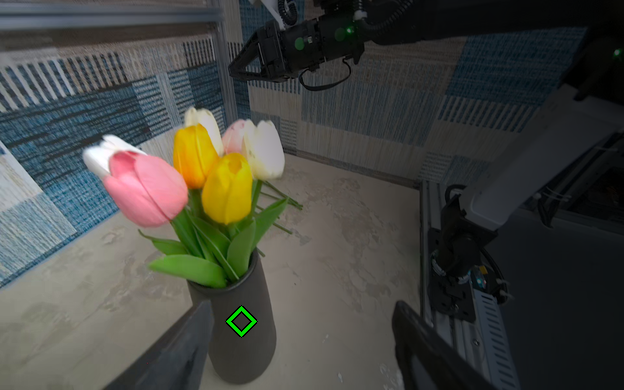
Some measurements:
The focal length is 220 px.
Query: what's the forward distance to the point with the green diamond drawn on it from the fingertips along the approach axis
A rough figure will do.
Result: 8 centimetres
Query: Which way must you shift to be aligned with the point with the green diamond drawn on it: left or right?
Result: left
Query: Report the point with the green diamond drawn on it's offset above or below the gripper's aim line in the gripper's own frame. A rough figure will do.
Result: down by 13 centimetres
